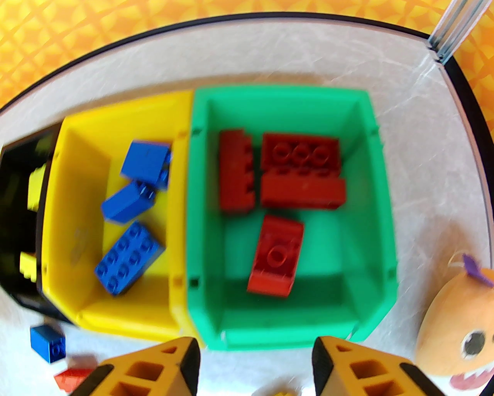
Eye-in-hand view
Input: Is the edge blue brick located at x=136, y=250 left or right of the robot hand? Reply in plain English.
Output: The answer is left.
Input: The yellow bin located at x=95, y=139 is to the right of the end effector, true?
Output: No.
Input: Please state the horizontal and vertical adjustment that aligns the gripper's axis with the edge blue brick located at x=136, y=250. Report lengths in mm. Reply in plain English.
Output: Shift 94 millimetres to the left and 32 millimetres down.
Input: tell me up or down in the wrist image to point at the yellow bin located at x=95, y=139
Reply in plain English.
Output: Up, in the camera frame.
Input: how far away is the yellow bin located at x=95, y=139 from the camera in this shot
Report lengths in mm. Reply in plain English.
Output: 189 millimetres from the camera.
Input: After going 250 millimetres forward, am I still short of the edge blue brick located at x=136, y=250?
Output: No.
